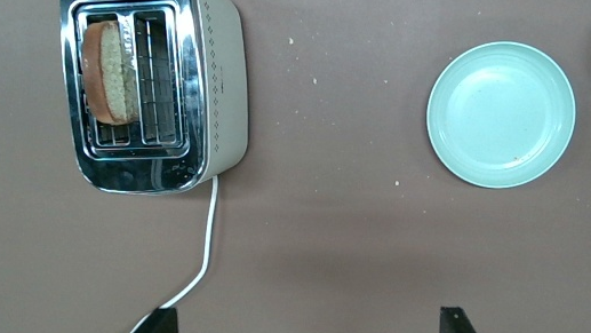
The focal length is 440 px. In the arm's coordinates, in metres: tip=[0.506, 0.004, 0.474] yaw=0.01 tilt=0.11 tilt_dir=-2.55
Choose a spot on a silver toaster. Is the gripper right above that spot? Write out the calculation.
Silver toaster: at (181, 36)
Spot straight below the gripper: (361, 143)
Error right in the picture ~ -0.176 m
Error up in the picture ~ 0.137 m
Picture right, in the arm's axes = (cos(yaw), sin(yaw)) = (cos(0.01), sin(0.01)) = (1.000, 0.010)
Picture up, in the arm's axes = (-sin(yaw), cos(yaw)) = (-0.010, 1.000)
Move = error right * picture right + error up * picture up = -0.176 * (1.000, 0.010) + 0.137 * (-0.010, 1.000) = (-0.177, 0.135) m
Target = tip + move = (0.506, 0.004) + (-0.177, 0.135) = (0.329, 0.139) m
Length of the move = sqrt((-0.177)**2 + 0.135**2) = 0.223 m
Lined up (within 0.02 m)? 0.223 >= 0.02, so no
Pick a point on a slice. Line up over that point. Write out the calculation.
Slice: at (110, 78)
Spot straight below the gripper: (361, 143)
Error right in the picture ~ -0.236 m
Error up in the picture ~ 0.095 m
Picture right, in the arm's axes = (cos(yaw), sin(yaw)) = (cos(0.01), sin(0.01)) = (1.000, 0.010)
Picture up, in the arm's axes = (-sin(yaw), cos(yaw)) = (-0.010, 1.000)
Move = error right * picture right + error up * picture up = -0.236 * (1.000, 0.010) + 0.095 * (-0.010, 1.000) = (-0.237, 0.093) m
Target = tip + move = (0.506, 0.004) + (-0.237, 0.093) = (0.269, 0.097) m
Length of the move = sqrt((-0.237)**2 + 0.093**2) = 0.255 m
Lined up to begin with (within 0.02 m)? 0.255 >= 0.02, so no
